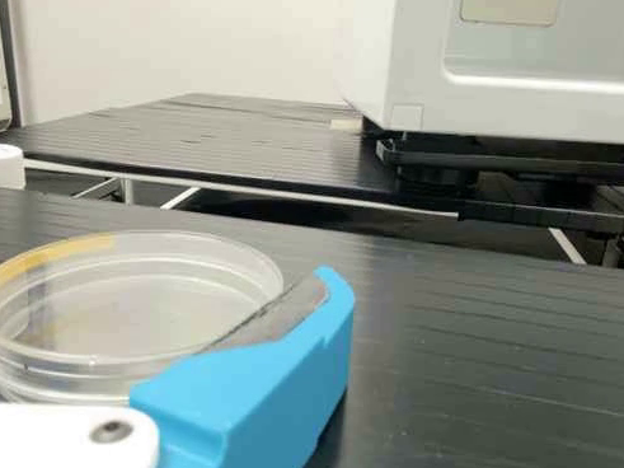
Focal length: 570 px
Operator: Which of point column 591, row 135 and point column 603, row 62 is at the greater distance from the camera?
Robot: point column 603, row 62
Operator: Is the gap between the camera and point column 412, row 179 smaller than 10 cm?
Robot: no
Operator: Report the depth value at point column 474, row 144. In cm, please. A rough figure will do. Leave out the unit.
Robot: 24
